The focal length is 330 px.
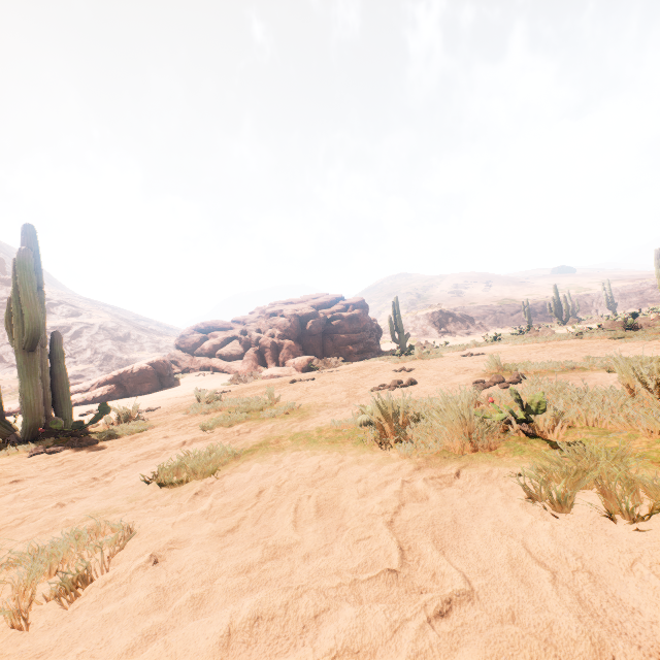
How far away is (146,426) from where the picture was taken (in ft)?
17.3

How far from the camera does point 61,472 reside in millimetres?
3271

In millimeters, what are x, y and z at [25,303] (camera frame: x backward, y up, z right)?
(-5062, 403, -4675)

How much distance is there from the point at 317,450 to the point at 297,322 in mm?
14037

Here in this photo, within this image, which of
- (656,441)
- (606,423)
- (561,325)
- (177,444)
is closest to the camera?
(656,441)

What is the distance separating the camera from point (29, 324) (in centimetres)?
507

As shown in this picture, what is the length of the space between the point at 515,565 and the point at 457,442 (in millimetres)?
1041

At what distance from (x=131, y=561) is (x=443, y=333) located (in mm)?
29646

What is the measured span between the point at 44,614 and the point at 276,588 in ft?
2.82

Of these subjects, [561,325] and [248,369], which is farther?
[561,325]

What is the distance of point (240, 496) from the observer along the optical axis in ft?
6.55

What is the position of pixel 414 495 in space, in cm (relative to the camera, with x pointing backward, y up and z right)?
(-169, -85, 43)

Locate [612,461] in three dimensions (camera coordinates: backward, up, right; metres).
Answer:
(-1.39, -0.55, 1.19)

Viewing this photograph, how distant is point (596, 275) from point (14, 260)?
90.4 m

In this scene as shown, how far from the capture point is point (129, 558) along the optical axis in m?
1.47

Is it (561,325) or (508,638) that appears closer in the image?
(508,638)

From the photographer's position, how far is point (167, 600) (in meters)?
1.18

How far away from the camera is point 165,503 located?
2033 mm

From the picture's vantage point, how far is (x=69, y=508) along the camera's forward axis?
2.21 meters

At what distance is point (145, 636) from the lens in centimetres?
102

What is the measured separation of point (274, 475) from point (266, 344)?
47.0 ft

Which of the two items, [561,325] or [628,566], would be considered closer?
[628,566]

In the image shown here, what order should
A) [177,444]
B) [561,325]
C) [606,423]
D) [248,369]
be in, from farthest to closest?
[561,325]
[248,369]
[177,444]
[606,423]
